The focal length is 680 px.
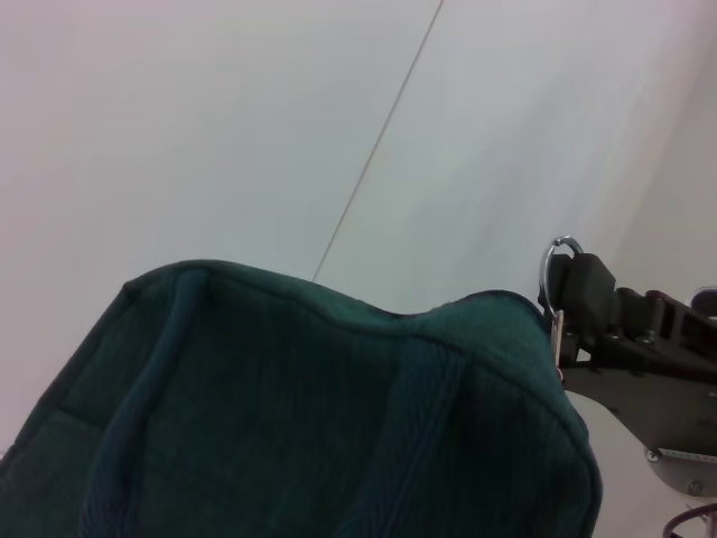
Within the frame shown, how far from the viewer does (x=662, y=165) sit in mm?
1545

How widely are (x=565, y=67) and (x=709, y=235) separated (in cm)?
74.4

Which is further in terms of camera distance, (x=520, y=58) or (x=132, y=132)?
(x=520, y=58)

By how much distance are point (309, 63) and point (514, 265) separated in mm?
617

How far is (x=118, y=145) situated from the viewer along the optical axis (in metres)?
0.442

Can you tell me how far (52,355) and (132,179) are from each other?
13.0 centimetres

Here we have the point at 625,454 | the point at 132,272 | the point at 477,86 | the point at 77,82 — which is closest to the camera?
the point at 77,82

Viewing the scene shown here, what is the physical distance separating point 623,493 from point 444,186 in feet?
3.212

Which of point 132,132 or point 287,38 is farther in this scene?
point 287,38

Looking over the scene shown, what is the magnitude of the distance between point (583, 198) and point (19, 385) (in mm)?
1007

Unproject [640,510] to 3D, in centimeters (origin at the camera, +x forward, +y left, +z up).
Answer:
(143.1, -59.9, -49.5)

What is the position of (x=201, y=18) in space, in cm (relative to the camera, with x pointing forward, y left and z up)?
(45.6, 10.0, 16.9)

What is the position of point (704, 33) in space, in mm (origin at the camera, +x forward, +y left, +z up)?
(1435, -735, 499)

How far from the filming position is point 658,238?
59.86 inches

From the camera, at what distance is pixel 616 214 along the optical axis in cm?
141.3

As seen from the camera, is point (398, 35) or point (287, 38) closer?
point (287, 38)

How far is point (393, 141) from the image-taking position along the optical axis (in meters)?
0.684

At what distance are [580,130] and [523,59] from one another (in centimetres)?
28.6

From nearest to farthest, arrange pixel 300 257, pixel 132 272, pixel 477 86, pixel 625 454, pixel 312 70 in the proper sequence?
pixel 132 272
pixel 312 70
pixel 300 257
pixel 477 86
pixel 625 454

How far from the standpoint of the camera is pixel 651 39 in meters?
1.182

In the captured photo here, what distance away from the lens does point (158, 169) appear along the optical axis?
474mm

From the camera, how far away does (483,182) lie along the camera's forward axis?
2.883 feet

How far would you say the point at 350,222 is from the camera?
67.8 cm
